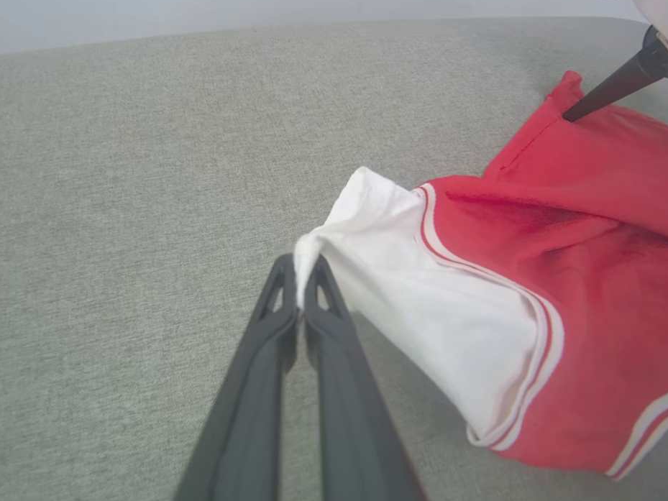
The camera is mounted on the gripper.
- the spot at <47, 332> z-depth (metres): 0.17
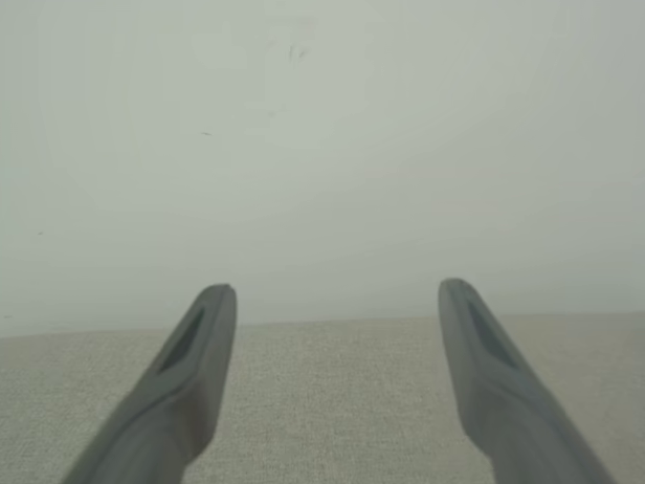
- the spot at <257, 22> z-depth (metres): 0.58
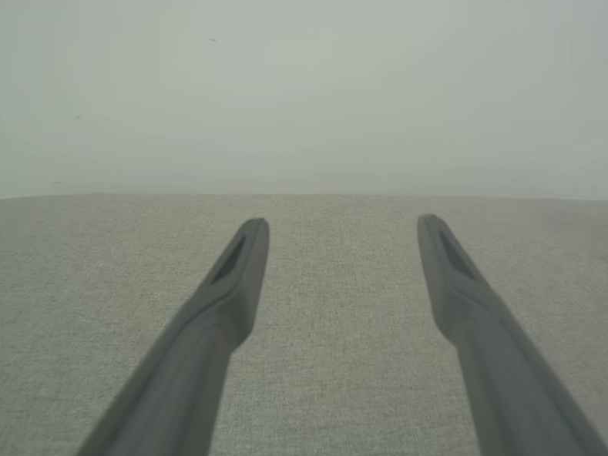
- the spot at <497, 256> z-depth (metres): 0.34
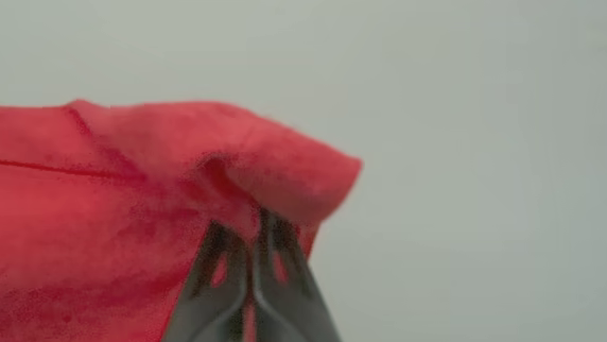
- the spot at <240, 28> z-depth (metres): 0.53
